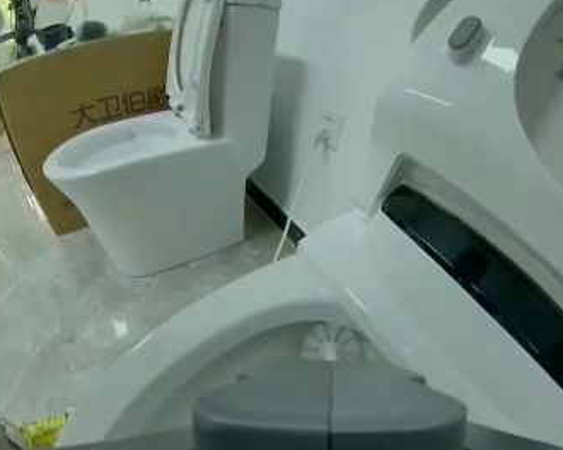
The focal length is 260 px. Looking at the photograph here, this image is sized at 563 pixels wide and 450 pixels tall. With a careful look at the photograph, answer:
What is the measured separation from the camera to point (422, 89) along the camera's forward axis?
0.666 feet

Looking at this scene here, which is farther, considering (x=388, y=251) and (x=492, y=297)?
(x=388, y=251)

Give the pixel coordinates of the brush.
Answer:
[331, 345]

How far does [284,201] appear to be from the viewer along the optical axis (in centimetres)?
94.4

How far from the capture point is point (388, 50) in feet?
1.438

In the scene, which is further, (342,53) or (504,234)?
(342,53)

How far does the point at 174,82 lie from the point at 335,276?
31.55 inches

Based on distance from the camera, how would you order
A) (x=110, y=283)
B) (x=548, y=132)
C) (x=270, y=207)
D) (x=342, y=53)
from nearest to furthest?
1. (x=548, y=132)
2. (x=342, y=53)
3. (x=110, y=283)
4. (x=270, y=207)

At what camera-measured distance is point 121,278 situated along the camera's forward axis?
0.805m

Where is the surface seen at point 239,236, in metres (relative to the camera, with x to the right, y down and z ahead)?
(-0.147, 0.037, 0.924)

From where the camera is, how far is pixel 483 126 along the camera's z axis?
16.2 centimetres

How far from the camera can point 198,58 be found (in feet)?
1.806

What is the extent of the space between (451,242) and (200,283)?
74.3cm

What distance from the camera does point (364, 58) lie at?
0.493 m

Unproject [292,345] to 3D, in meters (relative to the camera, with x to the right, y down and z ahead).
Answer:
(0.011, 0.166, 0.334)

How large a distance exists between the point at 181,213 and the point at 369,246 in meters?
0.606

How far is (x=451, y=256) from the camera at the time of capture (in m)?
0.201

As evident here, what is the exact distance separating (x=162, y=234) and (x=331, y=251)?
0.606m
